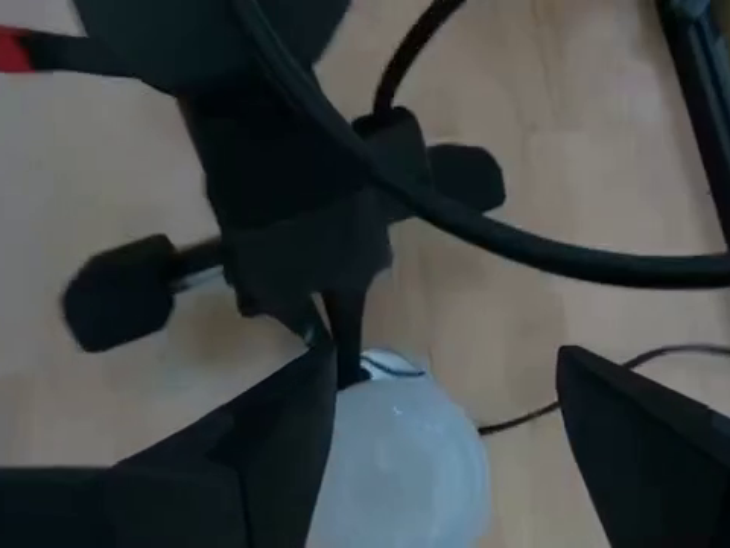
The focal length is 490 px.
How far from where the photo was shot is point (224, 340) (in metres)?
0.280

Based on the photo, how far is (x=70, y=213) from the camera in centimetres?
29.2

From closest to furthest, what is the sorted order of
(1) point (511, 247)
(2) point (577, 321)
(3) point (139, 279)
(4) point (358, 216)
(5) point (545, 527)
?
1. (1) point (511, 247)
2. (4) point (358, 216)
3. (3) point (139, 279)
4. (5) point (545, 527)
5. (2) point (577, 321)

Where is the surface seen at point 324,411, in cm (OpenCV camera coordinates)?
(-0.7, 2.6, 9.5)

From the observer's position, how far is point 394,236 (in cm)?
30.0

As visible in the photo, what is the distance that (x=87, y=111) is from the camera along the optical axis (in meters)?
0.307

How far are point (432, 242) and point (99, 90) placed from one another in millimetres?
224

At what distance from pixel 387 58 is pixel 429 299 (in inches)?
6.48

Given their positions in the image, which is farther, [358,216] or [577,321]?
[577,321]

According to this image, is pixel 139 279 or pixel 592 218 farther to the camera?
pixel 592 218

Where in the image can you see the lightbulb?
(397, 455)

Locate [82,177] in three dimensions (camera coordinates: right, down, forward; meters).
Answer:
(-0.163, -0.056, 0.297)

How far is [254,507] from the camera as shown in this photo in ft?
0.211

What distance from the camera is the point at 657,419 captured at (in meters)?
0.067

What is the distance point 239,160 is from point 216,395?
0.162 m

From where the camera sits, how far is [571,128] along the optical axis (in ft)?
1.067

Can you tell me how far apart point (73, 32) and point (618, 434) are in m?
0.372

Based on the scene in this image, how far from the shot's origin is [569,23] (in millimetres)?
345
